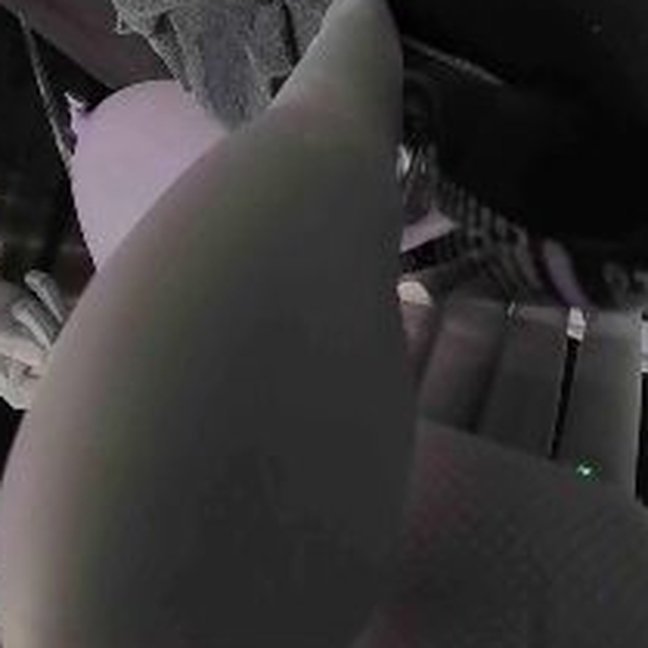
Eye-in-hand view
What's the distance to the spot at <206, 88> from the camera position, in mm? 158 mm
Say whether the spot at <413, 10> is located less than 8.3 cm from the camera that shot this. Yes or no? No
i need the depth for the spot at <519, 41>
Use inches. 3.8 in
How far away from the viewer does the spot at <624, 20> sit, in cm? 7.0 cm
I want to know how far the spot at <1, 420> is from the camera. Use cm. 126.7 cm
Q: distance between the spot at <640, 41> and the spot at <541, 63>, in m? 0.030 m
